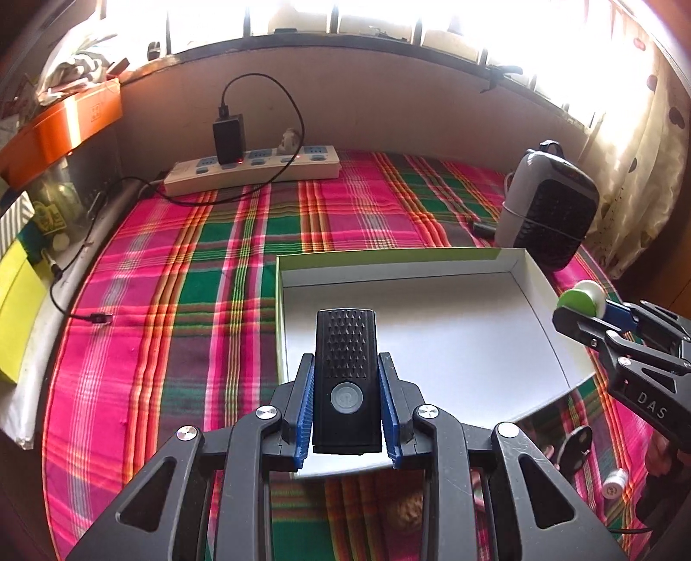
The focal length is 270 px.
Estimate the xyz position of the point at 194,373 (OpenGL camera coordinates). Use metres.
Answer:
(-0.107, -0.056, -0.161)

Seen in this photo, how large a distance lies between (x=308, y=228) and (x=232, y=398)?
0.588ft

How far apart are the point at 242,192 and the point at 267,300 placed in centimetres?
19.0

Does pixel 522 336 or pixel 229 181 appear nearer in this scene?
pixel 522 336

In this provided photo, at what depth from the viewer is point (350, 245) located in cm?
25.4

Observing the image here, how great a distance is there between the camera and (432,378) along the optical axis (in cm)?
17.3

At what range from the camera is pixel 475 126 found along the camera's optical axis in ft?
1.315

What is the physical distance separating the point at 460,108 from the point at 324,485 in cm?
56.5

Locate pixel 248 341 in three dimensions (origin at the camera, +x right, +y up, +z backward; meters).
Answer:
(-0.070, -0.035, -0.181)

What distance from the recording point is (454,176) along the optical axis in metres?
0.407

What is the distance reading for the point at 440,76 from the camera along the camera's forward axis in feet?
1.063

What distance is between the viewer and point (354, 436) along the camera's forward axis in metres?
0.091

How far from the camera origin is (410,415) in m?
0.075

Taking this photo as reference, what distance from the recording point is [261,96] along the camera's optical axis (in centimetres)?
32.5

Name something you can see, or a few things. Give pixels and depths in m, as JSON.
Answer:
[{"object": "empty white box", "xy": [432, 341], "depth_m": 0.193}]

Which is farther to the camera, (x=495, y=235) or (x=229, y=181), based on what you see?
(x=229, y=181)

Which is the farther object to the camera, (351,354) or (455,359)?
(455,359)

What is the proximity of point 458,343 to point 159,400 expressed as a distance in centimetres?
22.8
